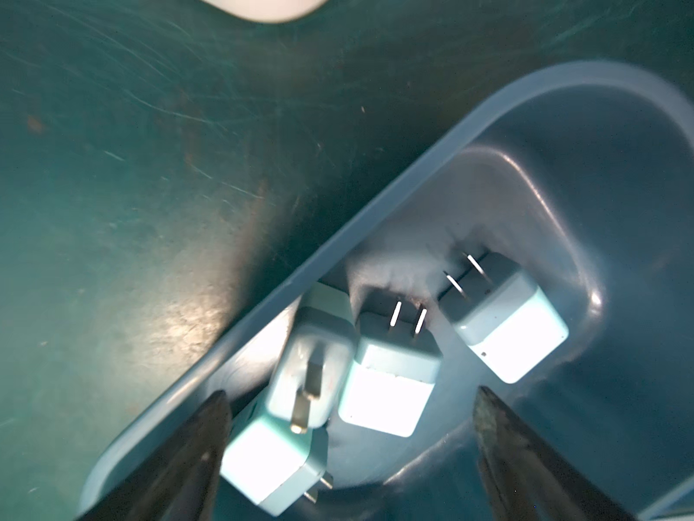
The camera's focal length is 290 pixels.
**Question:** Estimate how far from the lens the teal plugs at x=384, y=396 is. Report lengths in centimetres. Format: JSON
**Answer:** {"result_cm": 14.8}

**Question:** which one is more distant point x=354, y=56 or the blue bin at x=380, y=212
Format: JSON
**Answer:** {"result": "point x=354, y=56"}

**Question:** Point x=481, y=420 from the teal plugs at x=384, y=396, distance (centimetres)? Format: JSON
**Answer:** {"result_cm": 6.6}

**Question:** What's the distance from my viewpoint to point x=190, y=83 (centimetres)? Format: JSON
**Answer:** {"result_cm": 12.9}

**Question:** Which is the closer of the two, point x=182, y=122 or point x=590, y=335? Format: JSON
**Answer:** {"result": "point x=182, y=122"}

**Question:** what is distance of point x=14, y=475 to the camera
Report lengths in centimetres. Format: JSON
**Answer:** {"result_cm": 17.5}

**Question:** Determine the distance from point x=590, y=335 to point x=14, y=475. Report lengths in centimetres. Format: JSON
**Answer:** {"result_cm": 34.4}

